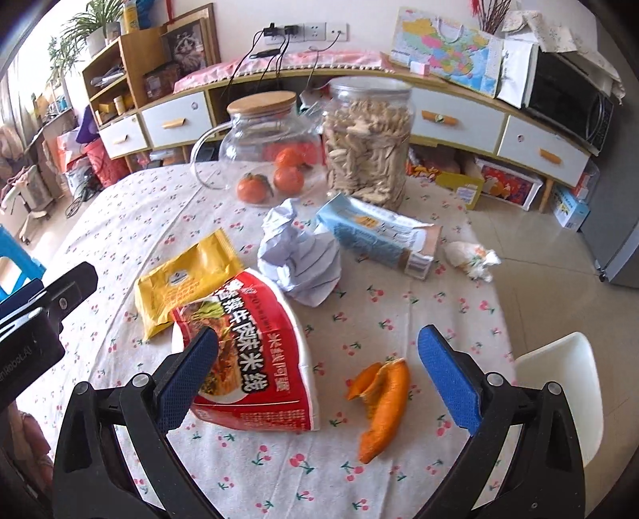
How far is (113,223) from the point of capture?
31.2 cm

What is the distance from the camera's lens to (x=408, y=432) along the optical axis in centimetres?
14.1

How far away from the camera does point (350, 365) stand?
18.1cm

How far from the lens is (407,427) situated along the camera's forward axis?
5.65 inches

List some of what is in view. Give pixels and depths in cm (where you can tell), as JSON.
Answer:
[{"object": "glass jug", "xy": [260, 147]}, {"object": "orange peel", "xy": [383, 403], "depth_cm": 14.4}, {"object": "crumpled white paper", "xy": [300, 255], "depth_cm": 18.4}, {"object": "small crumpled wad", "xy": [473, 259], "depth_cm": 21.5}, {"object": "light blue carton", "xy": [376, 235], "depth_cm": 21.8}, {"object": "red noodle cup", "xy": [248, 355], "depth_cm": 14.4}]

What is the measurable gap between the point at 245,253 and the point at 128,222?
24.1 centimetres

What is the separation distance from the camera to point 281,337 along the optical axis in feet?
0.519

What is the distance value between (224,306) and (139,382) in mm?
113

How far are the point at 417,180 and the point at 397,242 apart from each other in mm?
171

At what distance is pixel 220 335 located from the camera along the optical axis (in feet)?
0.502

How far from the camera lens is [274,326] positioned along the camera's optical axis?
162mm

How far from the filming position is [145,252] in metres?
0.261

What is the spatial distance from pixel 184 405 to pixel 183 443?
13.0 cm

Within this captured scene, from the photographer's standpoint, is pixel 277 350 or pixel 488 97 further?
pixel 488 97

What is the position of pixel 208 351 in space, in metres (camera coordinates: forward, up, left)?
(0.096, -0.040, 0.049)

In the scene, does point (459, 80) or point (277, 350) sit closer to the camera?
point (277, 350)

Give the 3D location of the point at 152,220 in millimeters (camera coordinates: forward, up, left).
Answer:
(303, 60, 249)

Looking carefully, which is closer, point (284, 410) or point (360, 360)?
point (284, 410)
